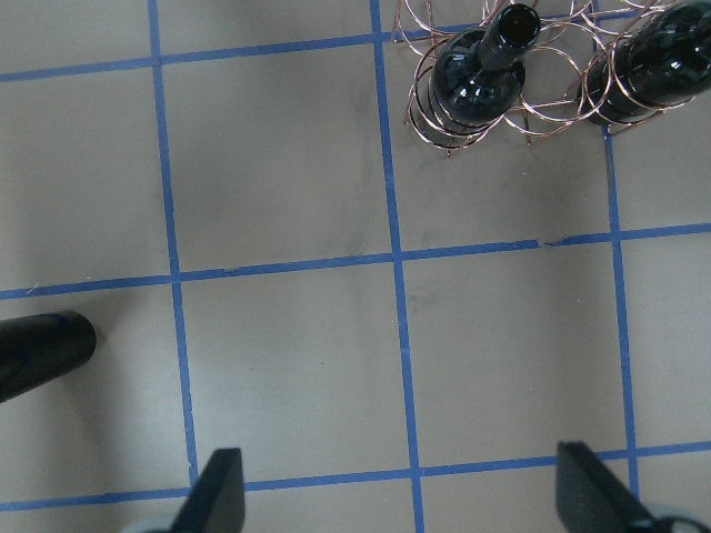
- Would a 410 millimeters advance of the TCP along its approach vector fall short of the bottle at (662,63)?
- No.
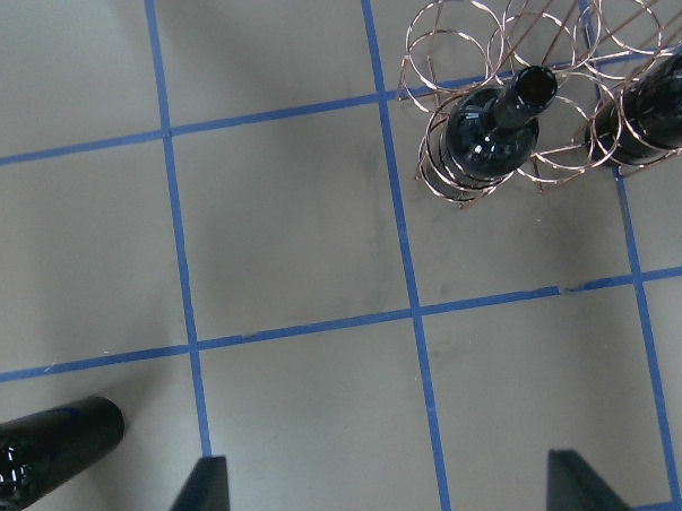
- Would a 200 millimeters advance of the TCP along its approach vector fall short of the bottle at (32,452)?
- Yes.
